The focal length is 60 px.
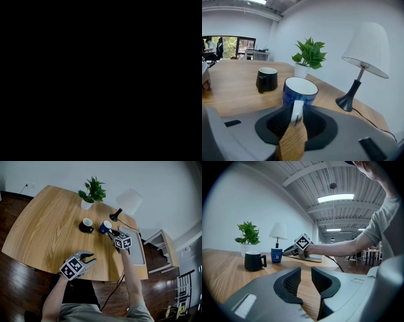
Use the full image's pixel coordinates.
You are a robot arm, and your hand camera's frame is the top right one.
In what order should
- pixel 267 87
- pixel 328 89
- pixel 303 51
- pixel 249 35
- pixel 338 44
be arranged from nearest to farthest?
pixel 267 87, pixel 303 51, pixel 328 89, pixel 338 44, pixel 249 35

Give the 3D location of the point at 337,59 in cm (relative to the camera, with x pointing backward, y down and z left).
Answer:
(-80.8, -30.5, -52.8)

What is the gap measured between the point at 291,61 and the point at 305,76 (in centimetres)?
126.0

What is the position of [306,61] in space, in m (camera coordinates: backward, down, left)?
(-0.371, -0.120, -0.027)

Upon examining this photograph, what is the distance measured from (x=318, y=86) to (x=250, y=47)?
3619mm

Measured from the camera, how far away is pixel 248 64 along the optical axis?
0.37 meters

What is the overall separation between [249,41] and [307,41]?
3.45 meters

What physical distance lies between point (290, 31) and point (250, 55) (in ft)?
7.46

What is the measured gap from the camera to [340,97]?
0.930ft

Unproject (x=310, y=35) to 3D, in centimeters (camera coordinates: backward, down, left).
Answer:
(-103.1, -92.1, -18.4)

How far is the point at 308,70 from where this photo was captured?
382 millimetres

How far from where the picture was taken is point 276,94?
0.20m

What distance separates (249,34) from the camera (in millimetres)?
1620

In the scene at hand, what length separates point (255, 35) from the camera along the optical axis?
181.2 centimetres

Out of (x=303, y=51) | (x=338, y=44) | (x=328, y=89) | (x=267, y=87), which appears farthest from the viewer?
(x=338, y=44)

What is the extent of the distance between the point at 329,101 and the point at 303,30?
5.002 feet

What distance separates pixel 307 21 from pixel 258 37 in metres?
2.57

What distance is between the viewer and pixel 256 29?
1698mm

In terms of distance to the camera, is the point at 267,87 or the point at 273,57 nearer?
the point at 267,87

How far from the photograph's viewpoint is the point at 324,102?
0.25 meters

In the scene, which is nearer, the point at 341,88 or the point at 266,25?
the point at 341,88

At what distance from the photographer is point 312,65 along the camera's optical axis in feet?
1.22

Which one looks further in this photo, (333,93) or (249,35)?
(249,35)
